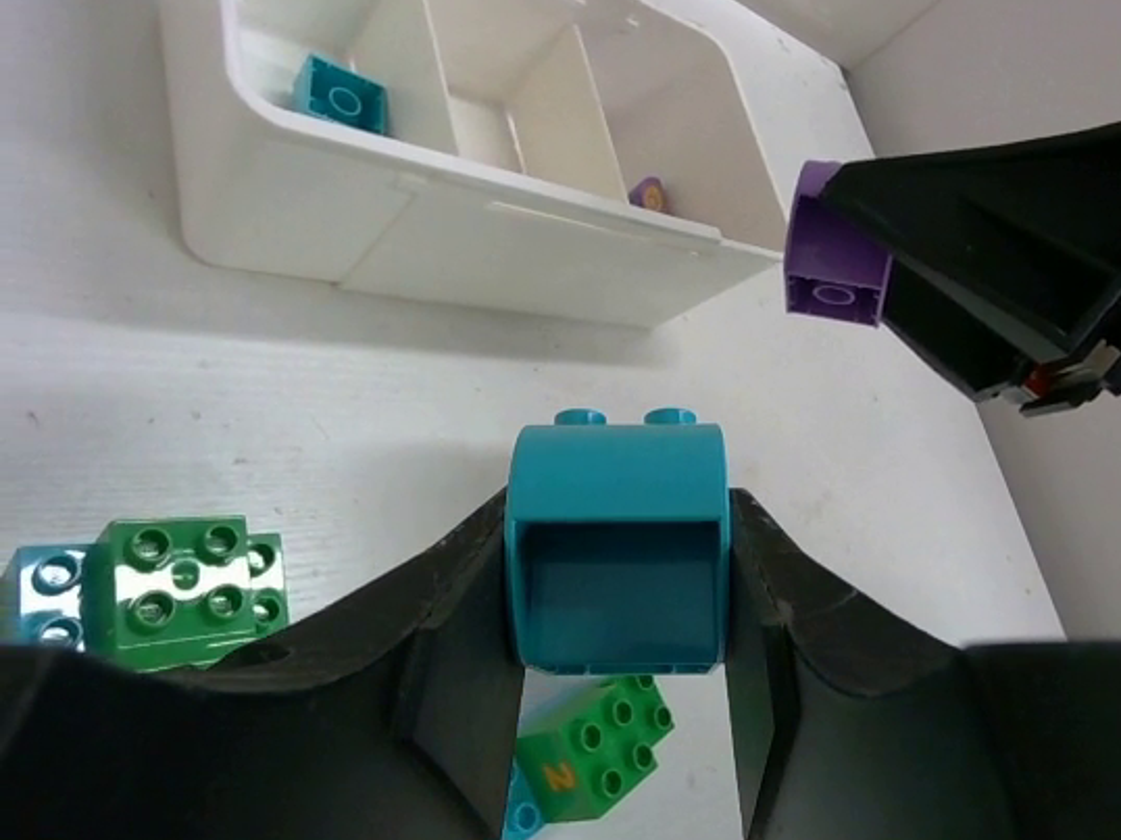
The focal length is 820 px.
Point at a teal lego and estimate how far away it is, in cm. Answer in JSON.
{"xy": [617, 513], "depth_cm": 11.4}
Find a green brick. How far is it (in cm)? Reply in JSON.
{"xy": [586, 753], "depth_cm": 26.2}
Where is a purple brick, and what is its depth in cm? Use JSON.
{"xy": [836, 267], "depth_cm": 24.5}
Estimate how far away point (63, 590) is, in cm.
19.8
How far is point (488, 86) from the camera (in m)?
0.41
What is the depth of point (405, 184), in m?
0.26
